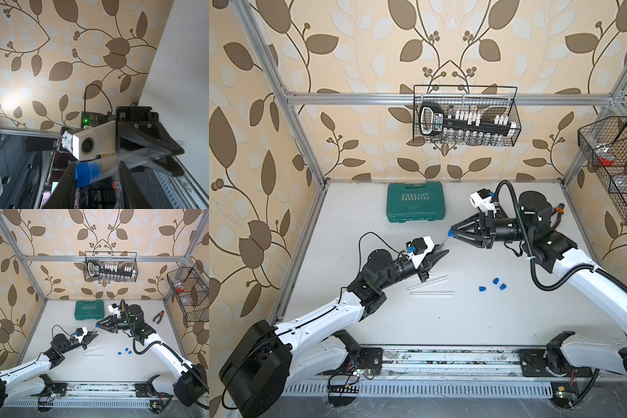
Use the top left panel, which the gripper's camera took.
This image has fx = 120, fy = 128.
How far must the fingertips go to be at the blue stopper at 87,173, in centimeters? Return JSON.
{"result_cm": 0.7}

